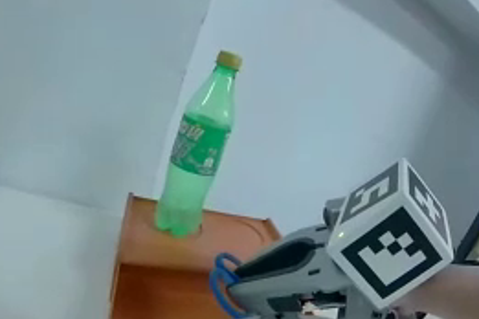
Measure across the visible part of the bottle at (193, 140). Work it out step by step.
True size ≈ 5.9 cm
Edge pixels: (175, 135), (222, 150)
Apparent size = sqrt((222 - 175)^2 + (150 - 135)^2) = 49 px
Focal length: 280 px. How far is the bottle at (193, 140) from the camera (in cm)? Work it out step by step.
Depth = focal length * true size / apparent size = 280 * 5.9 / 49 = 33.7 cm
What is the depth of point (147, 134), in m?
0.430
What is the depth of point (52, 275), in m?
0.281
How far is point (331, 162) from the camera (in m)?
0.787
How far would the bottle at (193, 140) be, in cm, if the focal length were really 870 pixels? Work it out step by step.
Depth = focal length * true size / apparent size = 870 * 5.9 / 49 = 104.8 cm
